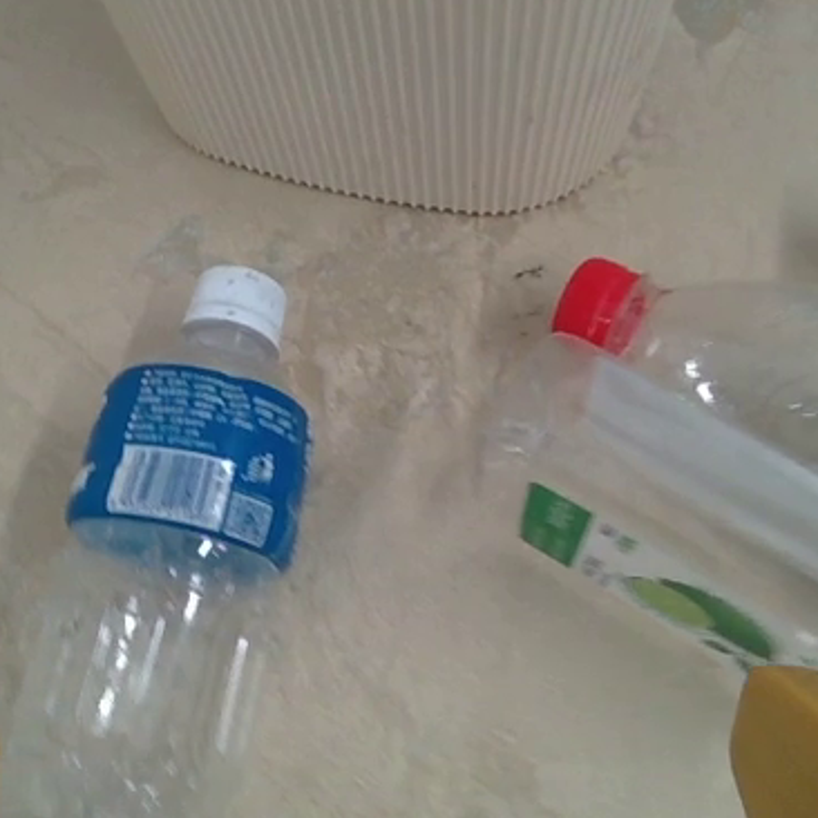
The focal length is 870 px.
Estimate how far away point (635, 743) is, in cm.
24.0
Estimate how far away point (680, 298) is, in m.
0.262
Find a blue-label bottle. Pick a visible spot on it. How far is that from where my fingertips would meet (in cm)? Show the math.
Where the fingertips would meet: pixel (353, 710), depth ~ 9.4 cm
Blue-label bottle: pixel (179, 535), depth ~ 22.2 cm
Forward = object depth - fingertip depth = 22.2 - 9.4 = 12.8 cm
Right of the fingertips ~ -4.3 cm
Down from the fingertips ~ 0.2 cm
Total distance = sqrt(forward**2 + right**2 + down**2) = sqrt(12.8**2 + (-4.3)**2 + 0.2**2) = 13.5 cm
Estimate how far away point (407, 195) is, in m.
0.320
